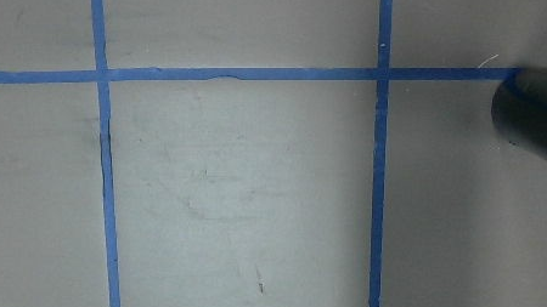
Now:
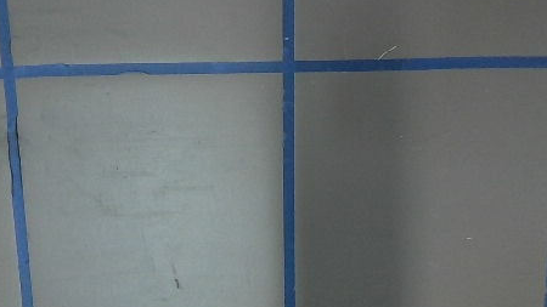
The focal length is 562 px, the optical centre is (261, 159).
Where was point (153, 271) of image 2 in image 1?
[238, 274]
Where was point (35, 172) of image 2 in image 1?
[126, 174]
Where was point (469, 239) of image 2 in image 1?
out of view
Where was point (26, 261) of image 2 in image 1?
[114, 260]
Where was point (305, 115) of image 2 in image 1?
[398, 124]
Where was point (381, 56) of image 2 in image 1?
[481, 64]
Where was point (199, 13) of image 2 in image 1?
[294, 19]
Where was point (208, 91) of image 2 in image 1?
[299, 97]
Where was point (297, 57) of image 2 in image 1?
[392, 64]
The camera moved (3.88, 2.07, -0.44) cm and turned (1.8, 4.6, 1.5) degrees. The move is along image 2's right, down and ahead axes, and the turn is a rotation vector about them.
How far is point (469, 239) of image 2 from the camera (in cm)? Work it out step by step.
In image 1: out of view, so can't triangulate
Estimated depth ≈ 51.2 cm
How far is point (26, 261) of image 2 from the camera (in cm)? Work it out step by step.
In image 1: (114, 260)
Lens distortion: small
Corrected for the turn = (114, 260) rotated by (-1.8, -4.6, -1.5) degrees = (67, 286)
Disparity in x = 67 - 26 = 41 px
Pixels from centre = 67 - 261 = -194 px
Depth = (focal length * move right - pixels from centre * move ahead) / disparity = (562 * 3.88 - (-194) * (-0.44)) / 41 = (2180.56 - 85.36) / 41 = 2095.2 / 41 = 51.1 cm
